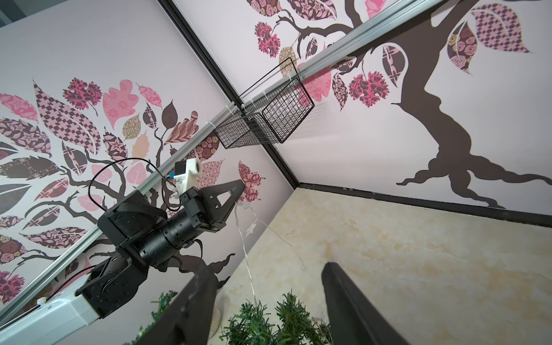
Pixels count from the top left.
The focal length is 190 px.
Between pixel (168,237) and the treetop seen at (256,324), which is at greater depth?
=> Pixel (168,237).
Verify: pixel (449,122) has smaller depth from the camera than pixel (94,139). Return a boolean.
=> True
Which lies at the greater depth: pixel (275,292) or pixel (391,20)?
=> Pixel (275,292).
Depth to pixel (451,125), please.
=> Roughly 388 mm.
